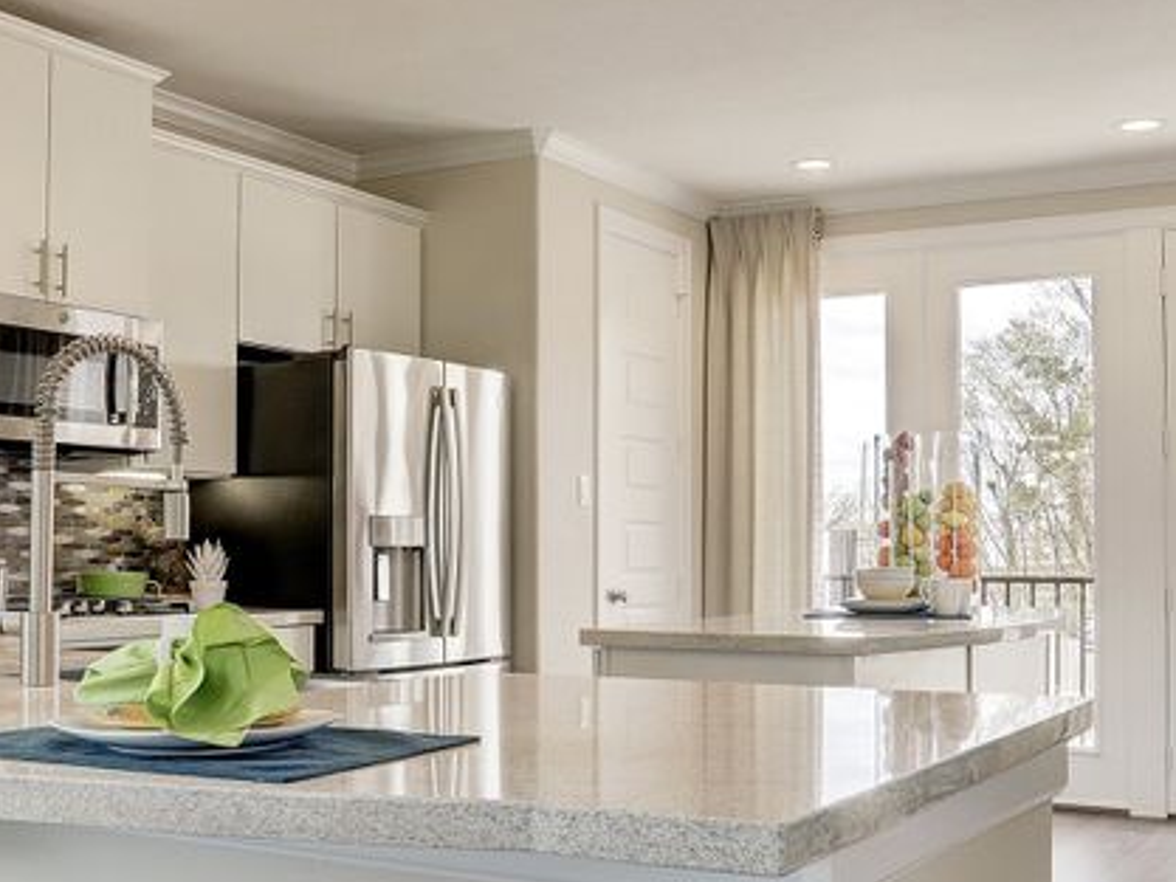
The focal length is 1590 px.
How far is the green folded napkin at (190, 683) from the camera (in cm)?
147.8
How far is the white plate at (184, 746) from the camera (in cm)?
153.3
